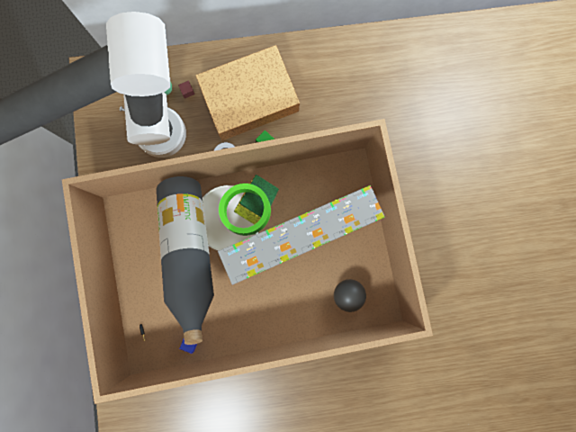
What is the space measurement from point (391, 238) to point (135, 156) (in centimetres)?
57.6

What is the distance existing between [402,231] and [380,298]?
0.676 ft

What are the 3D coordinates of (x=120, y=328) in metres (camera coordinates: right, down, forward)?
(-0.345, 0.231, 0.989)

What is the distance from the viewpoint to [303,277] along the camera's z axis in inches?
40.18

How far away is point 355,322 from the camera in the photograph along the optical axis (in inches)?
39.81

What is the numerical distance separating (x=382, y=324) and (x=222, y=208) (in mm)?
417

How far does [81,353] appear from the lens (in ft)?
5.24

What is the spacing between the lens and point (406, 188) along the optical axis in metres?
1.05

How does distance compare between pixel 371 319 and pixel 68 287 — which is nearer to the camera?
pixel 371 319

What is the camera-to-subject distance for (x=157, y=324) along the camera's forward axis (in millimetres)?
1008

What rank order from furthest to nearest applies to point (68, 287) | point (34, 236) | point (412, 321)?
point (68, 287) > point (34, 236) > point (412, 321)

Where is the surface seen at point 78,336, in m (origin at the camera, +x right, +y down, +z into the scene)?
(-0.694, 0.399, 1.594)

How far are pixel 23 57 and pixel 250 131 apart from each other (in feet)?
3.98

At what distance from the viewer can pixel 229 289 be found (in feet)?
3.34

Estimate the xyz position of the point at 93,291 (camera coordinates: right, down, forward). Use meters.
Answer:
(-0.360, 0.139, 0.888)

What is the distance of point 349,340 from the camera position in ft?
2.94

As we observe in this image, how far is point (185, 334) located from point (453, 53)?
82.9 centimetres

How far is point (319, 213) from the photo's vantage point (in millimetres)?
793

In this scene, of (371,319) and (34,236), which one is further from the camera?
(34,236)

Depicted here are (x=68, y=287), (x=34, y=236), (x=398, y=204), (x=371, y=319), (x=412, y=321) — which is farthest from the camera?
(x=68, y=287)

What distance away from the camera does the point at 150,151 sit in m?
1.02

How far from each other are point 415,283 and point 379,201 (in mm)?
221
